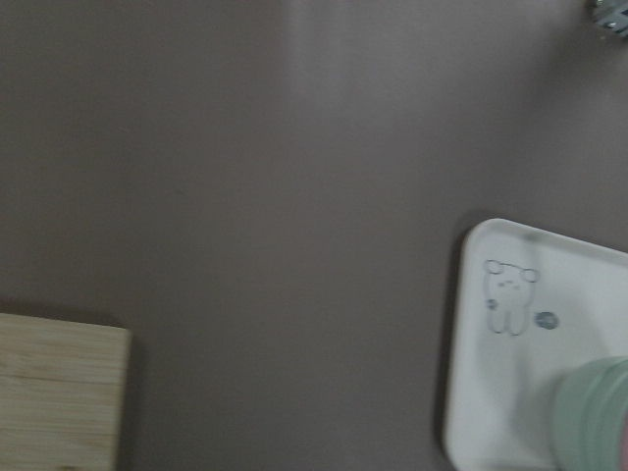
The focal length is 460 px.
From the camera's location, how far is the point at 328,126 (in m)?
0.366

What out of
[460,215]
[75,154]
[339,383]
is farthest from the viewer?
[460,215]

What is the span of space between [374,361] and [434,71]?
255mm

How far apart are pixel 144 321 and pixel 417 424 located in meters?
0.229

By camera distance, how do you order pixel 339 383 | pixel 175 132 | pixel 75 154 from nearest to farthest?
pixel 75 154, pixel 175 132, pixel 339 383

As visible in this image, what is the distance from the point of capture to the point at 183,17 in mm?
335

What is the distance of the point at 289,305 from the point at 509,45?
321 millimetres

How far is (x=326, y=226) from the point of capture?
14.16 inches

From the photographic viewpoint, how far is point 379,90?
0.383m

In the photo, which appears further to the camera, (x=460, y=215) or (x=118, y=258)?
(x=460, y=215)

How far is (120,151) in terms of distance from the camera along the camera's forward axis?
0.315 meters

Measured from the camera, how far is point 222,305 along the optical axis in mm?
330

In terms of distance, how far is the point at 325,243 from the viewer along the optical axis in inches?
14.11

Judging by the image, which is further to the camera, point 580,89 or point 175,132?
point 580,89

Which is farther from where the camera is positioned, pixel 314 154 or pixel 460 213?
pixel 460 213

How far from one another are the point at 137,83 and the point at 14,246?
0.136 m

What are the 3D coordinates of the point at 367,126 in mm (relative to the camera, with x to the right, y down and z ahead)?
(44, -93, 378)

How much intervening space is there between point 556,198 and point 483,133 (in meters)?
0.100

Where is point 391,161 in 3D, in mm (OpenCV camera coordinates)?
(64, -64, 382)

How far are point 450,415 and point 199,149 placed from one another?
0.291m

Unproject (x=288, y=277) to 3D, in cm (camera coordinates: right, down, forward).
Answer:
(-1.9, 3.0, 34.7)

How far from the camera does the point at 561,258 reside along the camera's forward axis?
0.431 meters

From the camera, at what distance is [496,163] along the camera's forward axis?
1.367 ft
